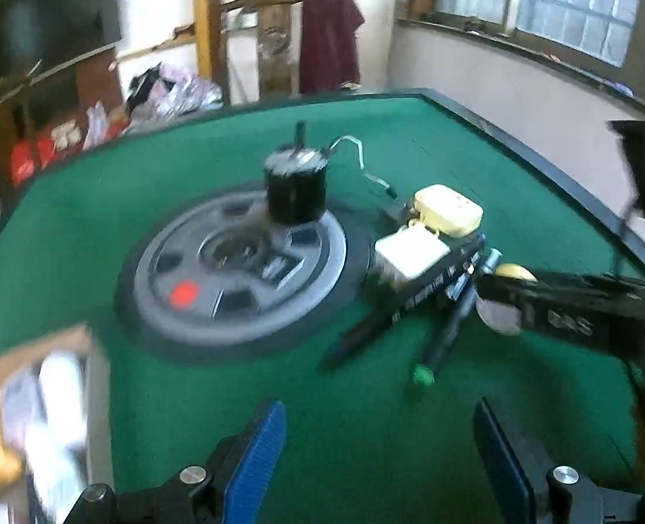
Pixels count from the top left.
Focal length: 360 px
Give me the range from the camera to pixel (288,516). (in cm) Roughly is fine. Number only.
15
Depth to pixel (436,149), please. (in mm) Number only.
467
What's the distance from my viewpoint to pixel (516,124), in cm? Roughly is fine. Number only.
119
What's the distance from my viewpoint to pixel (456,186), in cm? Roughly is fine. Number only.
39
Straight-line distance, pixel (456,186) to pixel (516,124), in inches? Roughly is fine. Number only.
43
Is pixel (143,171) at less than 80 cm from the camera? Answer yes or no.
Yes.
